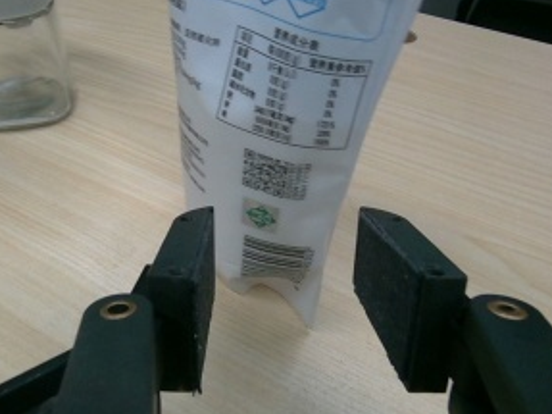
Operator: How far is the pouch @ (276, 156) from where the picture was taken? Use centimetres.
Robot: 12.3 cm.
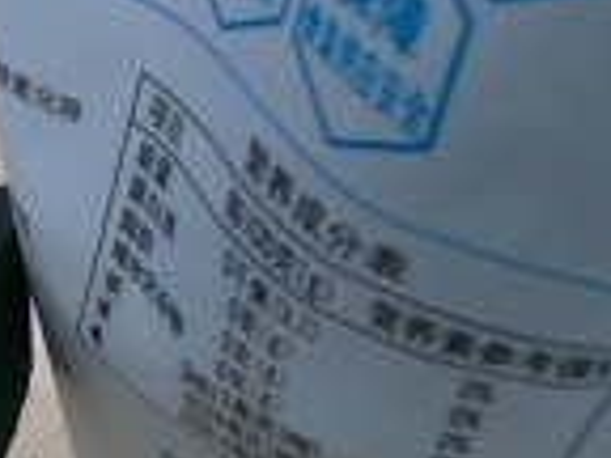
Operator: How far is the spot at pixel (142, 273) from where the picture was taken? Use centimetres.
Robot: 5.9 cm.
